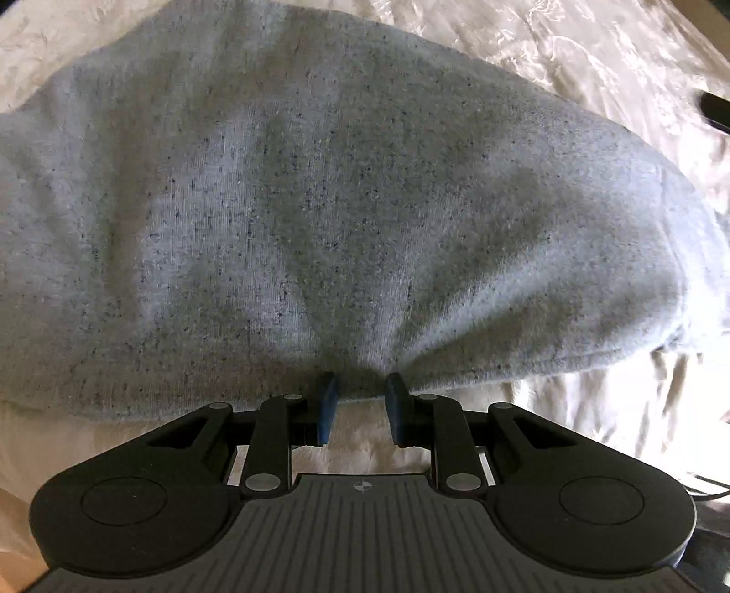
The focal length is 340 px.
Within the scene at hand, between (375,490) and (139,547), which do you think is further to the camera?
(375,490)

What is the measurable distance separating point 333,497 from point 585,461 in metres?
0.054

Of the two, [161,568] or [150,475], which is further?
[150,475]

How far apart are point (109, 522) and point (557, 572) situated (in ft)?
0.253

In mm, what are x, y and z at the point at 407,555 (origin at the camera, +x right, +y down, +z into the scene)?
(7, 38, 44)

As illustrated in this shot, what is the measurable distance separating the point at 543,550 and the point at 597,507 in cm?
1.7

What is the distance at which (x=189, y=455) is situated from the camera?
6.5 centimetres

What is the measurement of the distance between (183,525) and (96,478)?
2.6 cm

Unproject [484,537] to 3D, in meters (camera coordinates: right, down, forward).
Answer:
(0.020, 0.037, 0.046)

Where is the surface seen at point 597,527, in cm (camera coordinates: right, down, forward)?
(4.2, 3.9, 4.2)

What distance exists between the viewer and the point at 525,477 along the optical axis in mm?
59

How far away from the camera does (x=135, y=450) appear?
0.062m

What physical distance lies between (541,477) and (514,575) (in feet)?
0.084

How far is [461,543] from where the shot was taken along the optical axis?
0.148ft

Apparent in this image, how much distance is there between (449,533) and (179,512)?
48 millimetres

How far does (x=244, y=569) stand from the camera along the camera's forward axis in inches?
1.57

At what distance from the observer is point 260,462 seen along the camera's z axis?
0.219 feet

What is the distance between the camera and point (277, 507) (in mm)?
54

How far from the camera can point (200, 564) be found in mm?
39

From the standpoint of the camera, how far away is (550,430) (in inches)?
3.09
